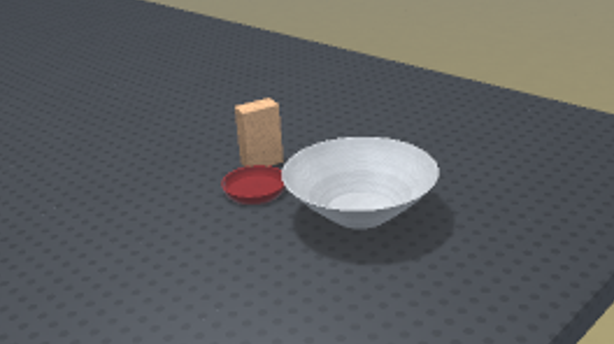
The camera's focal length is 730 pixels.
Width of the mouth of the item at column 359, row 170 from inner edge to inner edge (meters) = 0.126 meters
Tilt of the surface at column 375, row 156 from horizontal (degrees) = 48°
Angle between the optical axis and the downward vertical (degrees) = 62°
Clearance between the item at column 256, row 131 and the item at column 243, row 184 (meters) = 0.008 meters
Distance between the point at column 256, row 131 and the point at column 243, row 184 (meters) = 0.053 meters
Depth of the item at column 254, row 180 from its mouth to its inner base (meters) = 0.009 meters
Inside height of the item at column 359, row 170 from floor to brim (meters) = 0.037 meters
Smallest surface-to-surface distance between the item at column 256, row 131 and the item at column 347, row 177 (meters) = 0.059 meters
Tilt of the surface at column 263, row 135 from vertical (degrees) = 0°
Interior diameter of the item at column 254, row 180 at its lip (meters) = 0.056 meters
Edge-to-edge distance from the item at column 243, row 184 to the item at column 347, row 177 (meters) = 0.028 meters
